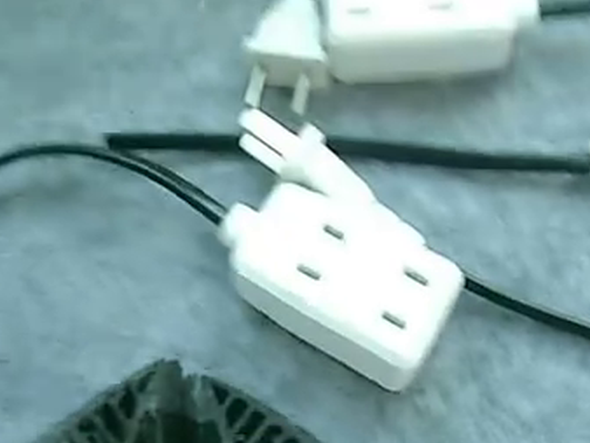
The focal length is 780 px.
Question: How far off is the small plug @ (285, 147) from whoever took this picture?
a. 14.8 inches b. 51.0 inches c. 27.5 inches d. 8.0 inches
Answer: d

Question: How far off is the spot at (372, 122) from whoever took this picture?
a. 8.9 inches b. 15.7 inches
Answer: a

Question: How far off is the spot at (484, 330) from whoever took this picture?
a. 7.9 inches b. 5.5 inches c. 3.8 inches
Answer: a

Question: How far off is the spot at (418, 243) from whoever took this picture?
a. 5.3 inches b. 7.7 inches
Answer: b

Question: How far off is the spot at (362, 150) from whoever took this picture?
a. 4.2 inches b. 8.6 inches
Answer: b

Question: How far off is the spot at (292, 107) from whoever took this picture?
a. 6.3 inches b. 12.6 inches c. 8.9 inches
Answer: c

